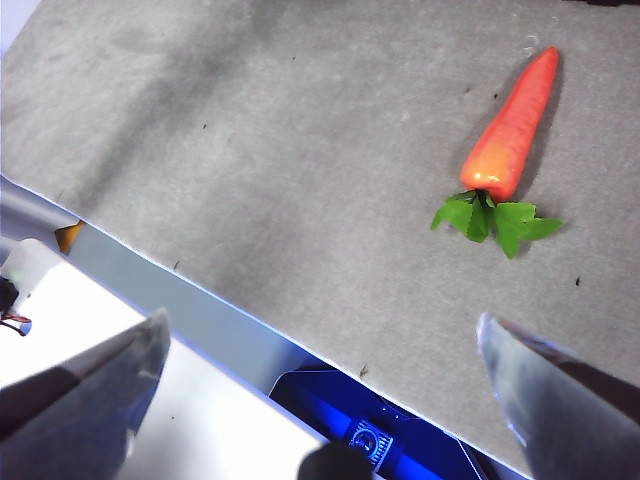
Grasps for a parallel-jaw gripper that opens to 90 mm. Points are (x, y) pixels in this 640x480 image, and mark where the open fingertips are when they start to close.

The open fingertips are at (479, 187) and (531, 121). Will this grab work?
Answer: No

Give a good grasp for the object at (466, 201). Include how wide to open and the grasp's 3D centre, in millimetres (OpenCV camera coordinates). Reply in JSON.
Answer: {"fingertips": [[475, 130], [547, 155]], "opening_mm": 58, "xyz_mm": [140, -74, 348]}

